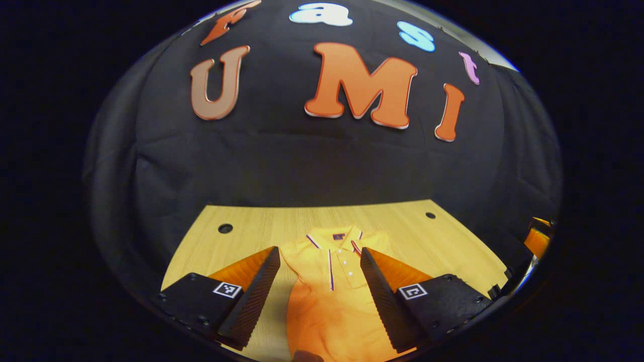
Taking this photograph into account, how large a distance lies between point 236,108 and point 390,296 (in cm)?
53.7

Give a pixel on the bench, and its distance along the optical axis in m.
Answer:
[251,233], 0.441 m

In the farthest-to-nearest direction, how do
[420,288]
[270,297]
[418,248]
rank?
[418,248] → [270,297] → [420,288]

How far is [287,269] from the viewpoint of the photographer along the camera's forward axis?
0.331m

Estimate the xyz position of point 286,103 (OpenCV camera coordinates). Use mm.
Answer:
(-100, -263, 399)

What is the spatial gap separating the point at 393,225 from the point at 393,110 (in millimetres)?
432

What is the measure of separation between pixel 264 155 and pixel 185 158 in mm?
306

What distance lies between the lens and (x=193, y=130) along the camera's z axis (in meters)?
0.379

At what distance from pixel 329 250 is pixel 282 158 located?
1.102 ft

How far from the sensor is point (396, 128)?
1.556ft

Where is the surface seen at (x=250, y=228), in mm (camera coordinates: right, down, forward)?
(-225, 159, 464)

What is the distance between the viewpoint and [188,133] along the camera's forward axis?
37.7 cm

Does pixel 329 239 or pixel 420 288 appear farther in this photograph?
pixel 329 239

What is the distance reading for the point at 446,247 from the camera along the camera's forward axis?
0.351 metres

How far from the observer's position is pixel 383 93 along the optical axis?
1.313ft

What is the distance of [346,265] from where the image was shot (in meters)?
0.339

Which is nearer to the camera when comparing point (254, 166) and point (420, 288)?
point (420, 288)

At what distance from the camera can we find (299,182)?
538 millimetres

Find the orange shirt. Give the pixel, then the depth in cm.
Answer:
(327, 297), 24.6 cm
